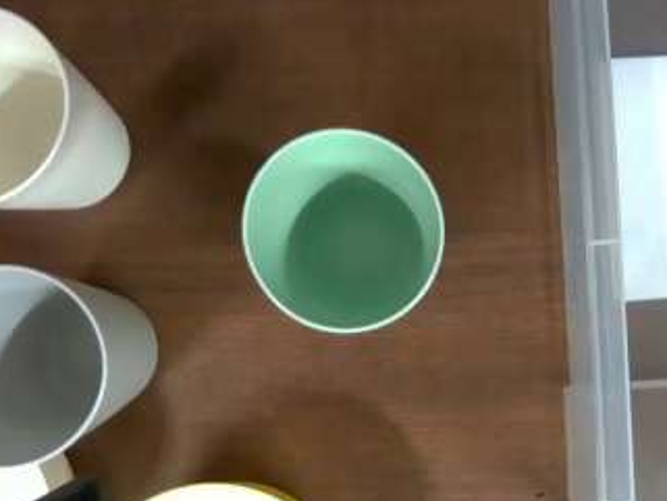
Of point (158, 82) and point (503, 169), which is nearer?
point (503, 169)

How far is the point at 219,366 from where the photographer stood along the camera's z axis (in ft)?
1.14

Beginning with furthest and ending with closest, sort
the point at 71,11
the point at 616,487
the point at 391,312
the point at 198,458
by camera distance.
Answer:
the point at 71,11 → the point at 198,458 → the point at 391,312 → the point at 616,487

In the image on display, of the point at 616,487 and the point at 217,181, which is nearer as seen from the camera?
the point at 616,487

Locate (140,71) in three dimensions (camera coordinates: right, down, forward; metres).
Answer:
(-0.096, -0.090, 0.365)

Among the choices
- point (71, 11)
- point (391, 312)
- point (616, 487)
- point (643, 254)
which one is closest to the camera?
point (616, 487)

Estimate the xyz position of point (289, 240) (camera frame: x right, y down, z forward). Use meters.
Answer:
(-0.019, -0.005, 0.324)

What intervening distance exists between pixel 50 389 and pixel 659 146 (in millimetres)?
323

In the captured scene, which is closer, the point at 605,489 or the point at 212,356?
the point at 605,489

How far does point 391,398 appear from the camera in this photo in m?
0.34

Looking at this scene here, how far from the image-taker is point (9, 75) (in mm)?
336

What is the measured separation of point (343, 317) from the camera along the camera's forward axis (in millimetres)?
286

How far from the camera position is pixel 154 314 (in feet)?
1.16

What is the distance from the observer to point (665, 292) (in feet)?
1.05

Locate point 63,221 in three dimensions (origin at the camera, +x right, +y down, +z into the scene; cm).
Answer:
(-13.2, -1.4, 36.4)

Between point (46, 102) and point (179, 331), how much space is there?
128mm

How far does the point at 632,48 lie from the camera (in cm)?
33.0

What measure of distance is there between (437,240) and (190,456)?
17.7 centimetres

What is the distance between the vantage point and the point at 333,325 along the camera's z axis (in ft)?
0.88

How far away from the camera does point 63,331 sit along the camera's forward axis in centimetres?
35.2

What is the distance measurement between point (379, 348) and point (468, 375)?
0.05 meters

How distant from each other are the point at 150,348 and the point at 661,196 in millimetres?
263

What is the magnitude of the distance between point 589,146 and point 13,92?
26.9 cm
